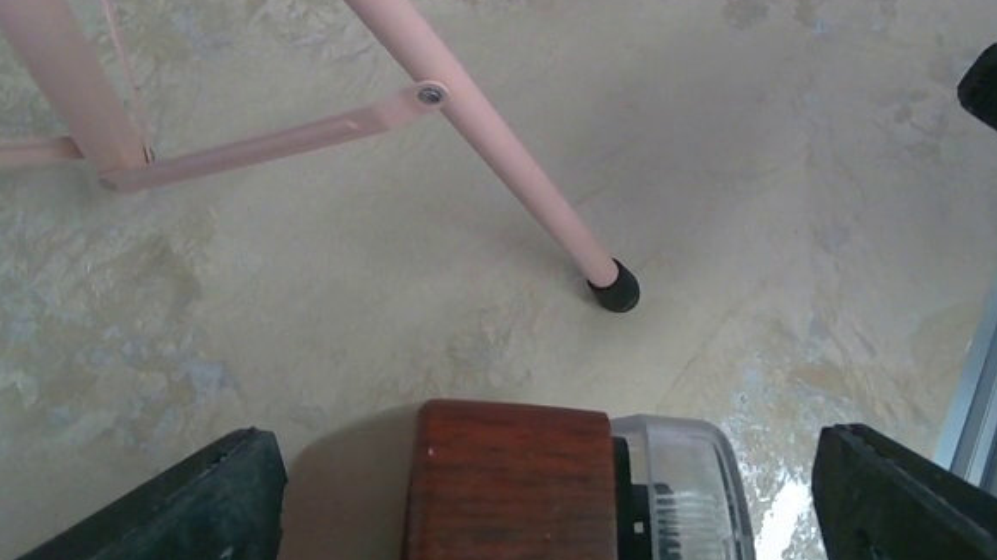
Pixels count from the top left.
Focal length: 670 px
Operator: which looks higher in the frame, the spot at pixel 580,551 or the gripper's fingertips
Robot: The gripper's fingertips are higher in the frame.
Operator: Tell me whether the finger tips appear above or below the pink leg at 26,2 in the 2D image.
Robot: The finger tips appear below the pink leg at 26,2 in the 2D image.
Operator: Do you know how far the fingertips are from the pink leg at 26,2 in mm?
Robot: The pink leg at 26,2 is 186 millimetres away.
